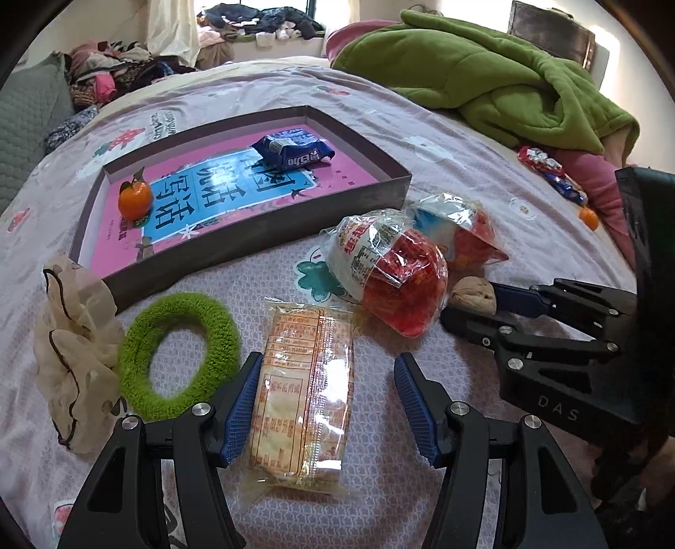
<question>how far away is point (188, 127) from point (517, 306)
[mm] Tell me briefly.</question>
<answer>487mm or so.</answer>
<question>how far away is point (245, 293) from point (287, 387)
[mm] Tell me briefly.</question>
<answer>74mm or so.</answer>
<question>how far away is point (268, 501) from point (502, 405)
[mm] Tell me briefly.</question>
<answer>132mm or so.</answer>
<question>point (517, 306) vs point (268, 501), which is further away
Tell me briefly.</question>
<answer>Probably point (517, 306).</answer>
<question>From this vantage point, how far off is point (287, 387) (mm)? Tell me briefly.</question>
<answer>Point (287, 387) sits about 99mm away.</answer>
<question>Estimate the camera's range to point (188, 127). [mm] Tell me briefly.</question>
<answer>Roughly 318mm from the viewpoint.</answer>
